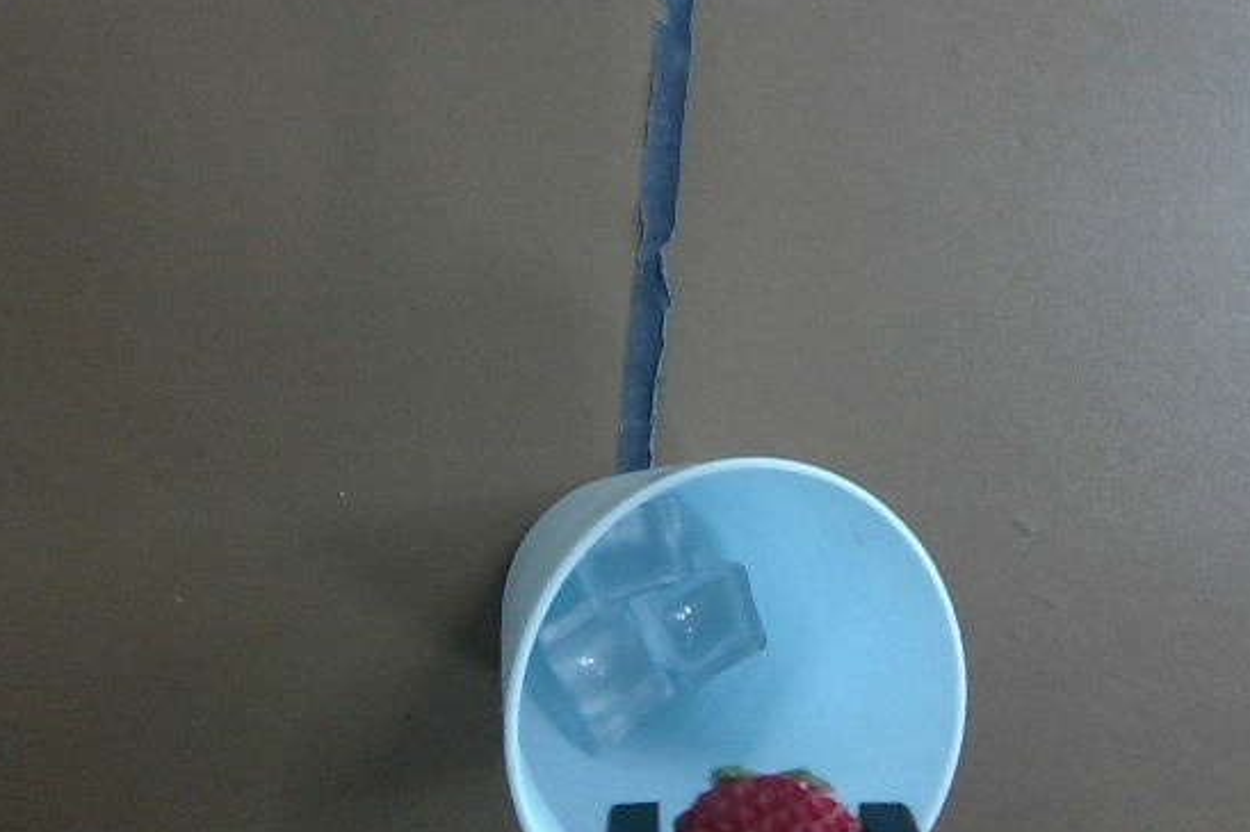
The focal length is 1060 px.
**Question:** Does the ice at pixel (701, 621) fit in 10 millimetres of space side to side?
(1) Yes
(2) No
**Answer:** 2

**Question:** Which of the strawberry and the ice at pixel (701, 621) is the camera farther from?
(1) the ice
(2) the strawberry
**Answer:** 1

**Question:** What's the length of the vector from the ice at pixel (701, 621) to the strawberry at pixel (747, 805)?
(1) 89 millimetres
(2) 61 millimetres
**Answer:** 1

